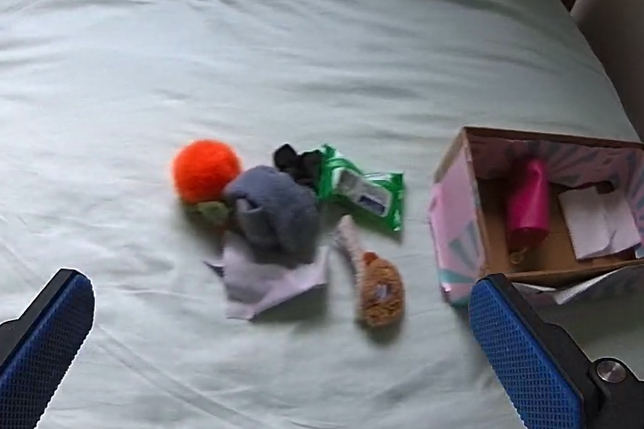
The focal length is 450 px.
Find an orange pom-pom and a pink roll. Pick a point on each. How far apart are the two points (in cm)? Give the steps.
Orange pom-pom: pixel (208, 167), depth: about 45.2 cm
Pink roll: pixel (527, 206), depth: about 45.0 cm
Difference across the image: about 35.5 cm
Depth difference = 45.2 - 45.0 = 0.2 cm
Straight-line distance = sqrt(difference across the image^2 + depth difference^2) = sqrt(35.5^2 + 0.2^2) = 35.5 cm
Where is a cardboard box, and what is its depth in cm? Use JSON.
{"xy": [466, 210], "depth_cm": 42.7}
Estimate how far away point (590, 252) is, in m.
0.475
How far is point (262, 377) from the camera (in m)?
0.396
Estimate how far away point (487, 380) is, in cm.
40.0
